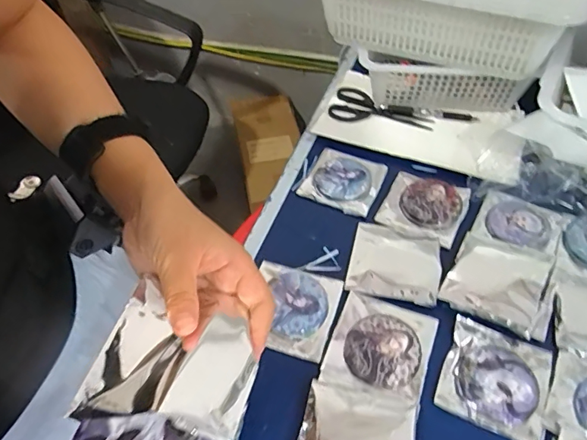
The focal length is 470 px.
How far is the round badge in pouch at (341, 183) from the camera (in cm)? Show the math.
Edge pixels: (310, 168), (377, 194)
Actual size ≈ 9.4 cm
Size in the image = √((377 − 310)² + (194 − 168)²) = 72 px
Distance from the camera = focal length × actual size / size in the image = 470 × 9.4 / 72 = 61.4 cm
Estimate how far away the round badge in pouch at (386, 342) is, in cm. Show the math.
Edge pixels: (332, 336), (428, 361)
Actual size ≈ 9.7 cm
Size in the image = √((428 − 332)² + (361 − 336)²) = 99 px
Distance from the camera = focal length × actual size / size in the image = 470 × 9.7 / 99 = 46.1 cm
